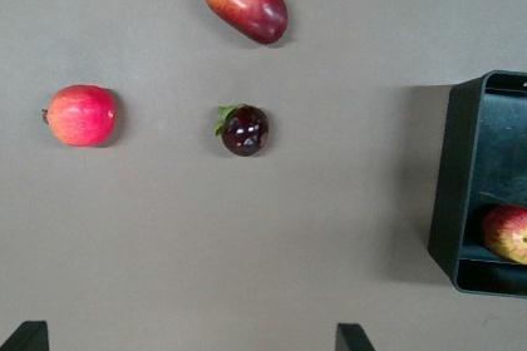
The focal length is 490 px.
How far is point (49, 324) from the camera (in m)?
0.665
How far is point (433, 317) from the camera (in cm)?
64.1
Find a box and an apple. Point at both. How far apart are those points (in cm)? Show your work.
Box: pixel (457, 173), depth ≈ 55.4 cm
Apple: pixel (520, 236), depth ≈ 55.8 cm
Difference across the image ≈ 10.5 cm
Depth difference = 55.8 - 55.4 = 0.4 cm
Total distance = sqrt(difference across the image^2 + depth difference^2) = sqrt(10.5^2 + 0.4^2) = 10.5 cm
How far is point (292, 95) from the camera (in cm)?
61.3
